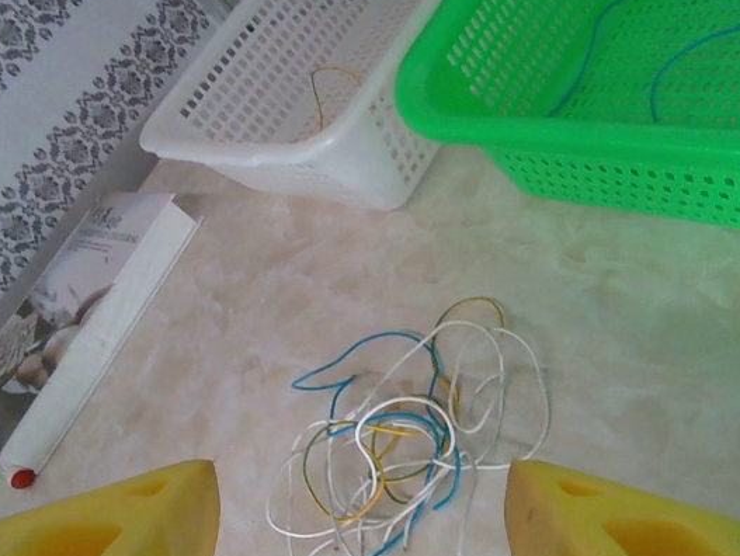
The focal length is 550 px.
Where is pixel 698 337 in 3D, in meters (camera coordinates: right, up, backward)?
(0.143, -0.026, -0.241)

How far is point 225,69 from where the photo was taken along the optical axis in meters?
0.494

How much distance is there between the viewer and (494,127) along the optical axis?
9.38 inches

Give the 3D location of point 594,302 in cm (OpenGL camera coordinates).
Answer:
(11.2, -1.2, -27.6)

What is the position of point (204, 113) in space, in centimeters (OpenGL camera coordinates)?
(-14.7, 14.6, -48.6)

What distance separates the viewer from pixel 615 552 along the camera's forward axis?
0.063 meters

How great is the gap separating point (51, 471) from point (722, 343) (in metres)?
0.484

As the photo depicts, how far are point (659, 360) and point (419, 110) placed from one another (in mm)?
162

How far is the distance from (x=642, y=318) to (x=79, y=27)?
71.7 centimetres

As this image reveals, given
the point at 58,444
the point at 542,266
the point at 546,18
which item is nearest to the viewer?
the point at 542,266

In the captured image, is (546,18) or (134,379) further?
(134,379)

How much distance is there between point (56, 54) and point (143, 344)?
1.365 feet

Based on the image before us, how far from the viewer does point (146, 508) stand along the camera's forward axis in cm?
7.2

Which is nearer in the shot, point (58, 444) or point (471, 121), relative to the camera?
point (471, 121)

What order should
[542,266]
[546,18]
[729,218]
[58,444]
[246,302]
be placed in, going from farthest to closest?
[58,444] → [246,302] → [546,18] → [542,266] → [729,218]

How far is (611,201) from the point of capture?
279 mm

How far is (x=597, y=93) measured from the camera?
1.136 ft

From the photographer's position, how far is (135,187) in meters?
0.746

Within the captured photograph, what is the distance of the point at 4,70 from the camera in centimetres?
61.8

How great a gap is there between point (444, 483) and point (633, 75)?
26.6 centimetres

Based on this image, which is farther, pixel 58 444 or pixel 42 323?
pixel 42 323

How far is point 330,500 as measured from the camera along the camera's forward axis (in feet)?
0.961

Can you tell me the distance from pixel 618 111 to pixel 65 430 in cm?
48.9
